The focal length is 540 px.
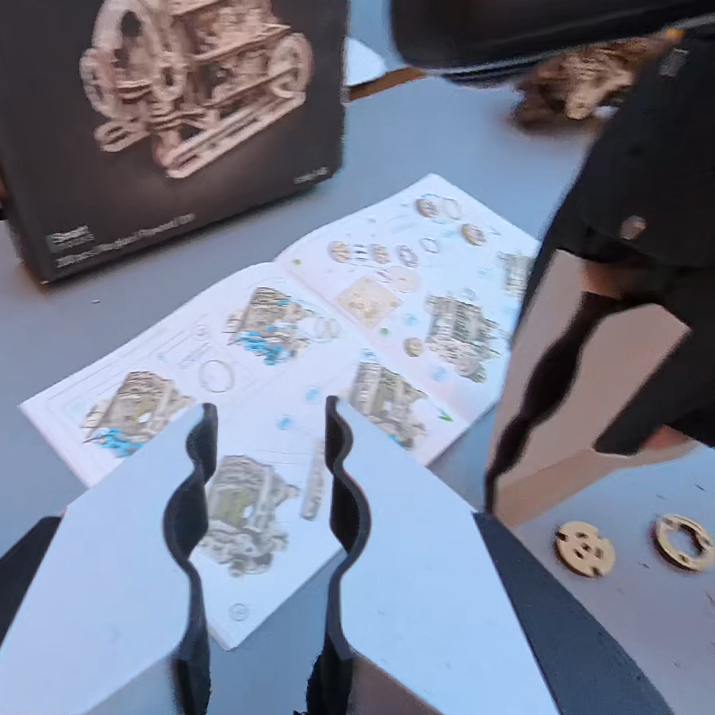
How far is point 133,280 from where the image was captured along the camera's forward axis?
282 mm

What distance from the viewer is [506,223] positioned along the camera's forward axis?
1.277 ft

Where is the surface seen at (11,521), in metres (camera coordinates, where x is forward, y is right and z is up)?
(0.184, -0.135, -0.064)

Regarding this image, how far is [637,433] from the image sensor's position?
0.528 feet

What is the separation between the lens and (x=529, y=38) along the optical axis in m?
0.122

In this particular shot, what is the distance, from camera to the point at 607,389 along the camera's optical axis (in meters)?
0.171

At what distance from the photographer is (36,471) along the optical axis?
20.0 cm

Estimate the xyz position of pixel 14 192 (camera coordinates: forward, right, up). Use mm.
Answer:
(229, -150, 68)

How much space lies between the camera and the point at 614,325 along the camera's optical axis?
17.4cm

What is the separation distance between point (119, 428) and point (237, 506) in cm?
6.4

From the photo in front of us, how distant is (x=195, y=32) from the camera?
262mm

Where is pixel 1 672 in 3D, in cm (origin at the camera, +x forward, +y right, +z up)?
(5.6, -4.5, -3.9)

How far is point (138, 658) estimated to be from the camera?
0.197 ft
